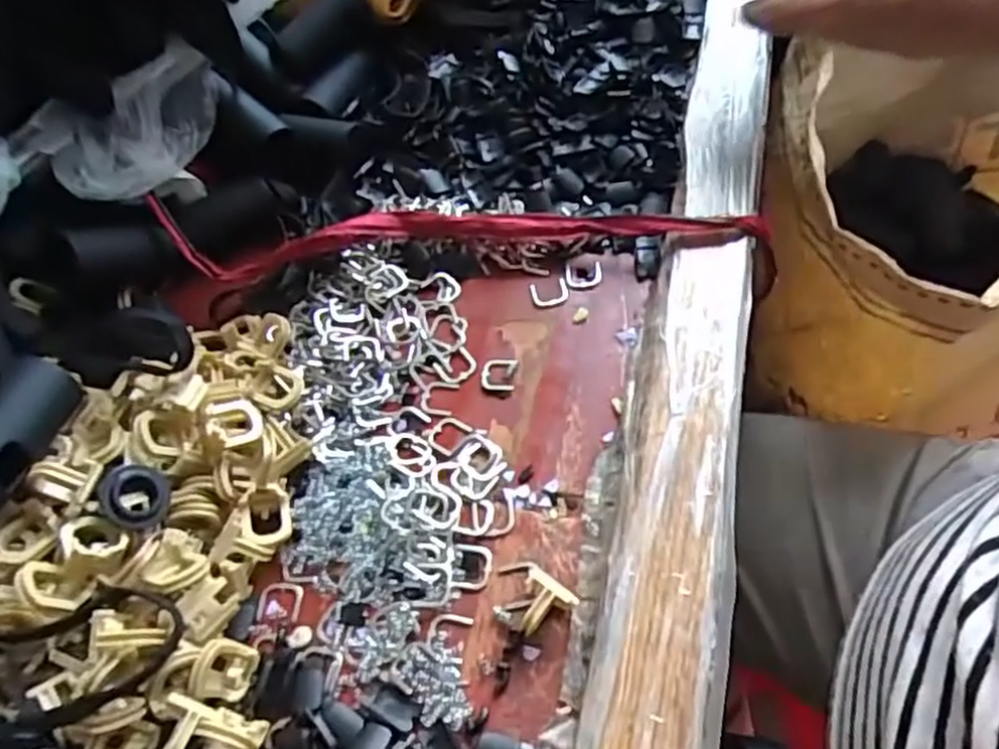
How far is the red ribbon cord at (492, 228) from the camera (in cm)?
40.0
